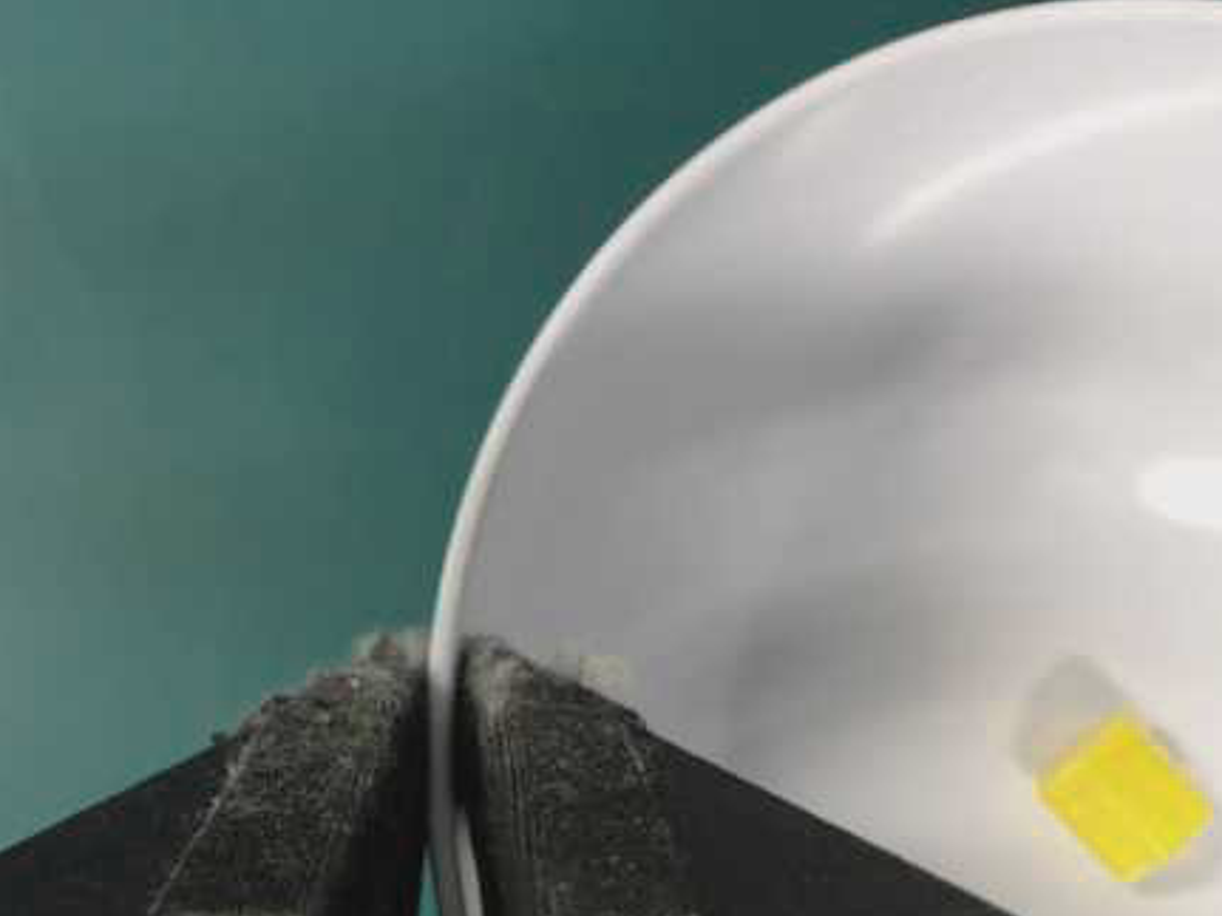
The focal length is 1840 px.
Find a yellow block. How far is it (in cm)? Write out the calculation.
Pixel: (1121, 792)
Edges: (1077, 746), (1176, 852)
Size in the image = √((1176 - 1077)² + (852 - 746)²) = 145 px
Physical size ≈ 1.6 cm
Depth = focal length · physical size / size in the image = 1840 · 1.6 / 145 = 20.3 cm
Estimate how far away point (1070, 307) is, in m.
0.191
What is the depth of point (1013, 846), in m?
0.209
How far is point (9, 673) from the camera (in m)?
0.235
